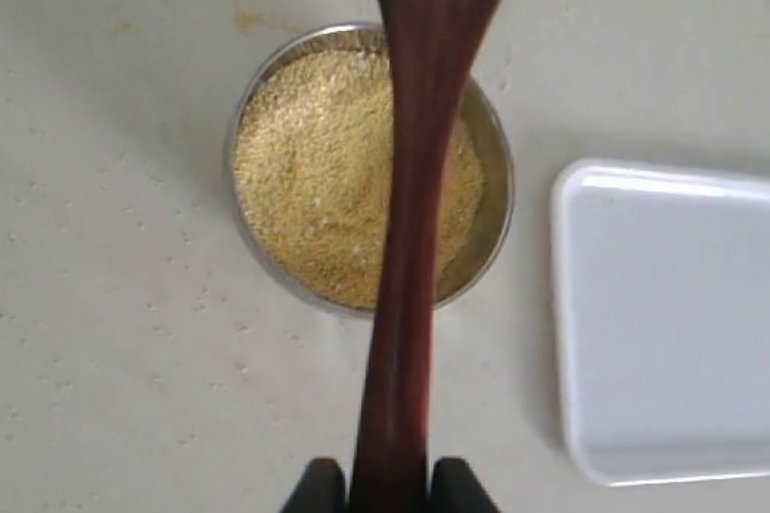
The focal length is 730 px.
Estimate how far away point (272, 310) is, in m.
0.373
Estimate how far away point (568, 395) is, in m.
0.425
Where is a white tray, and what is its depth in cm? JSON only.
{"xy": [710, 291], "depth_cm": 47.7}
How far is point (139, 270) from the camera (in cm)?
35.2
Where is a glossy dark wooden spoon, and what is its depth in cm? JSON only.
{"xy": [396, 416], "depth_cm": 10.6}
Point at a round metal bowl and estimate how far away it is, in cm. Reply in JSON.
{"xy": [474, 260], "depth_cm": 35.6}
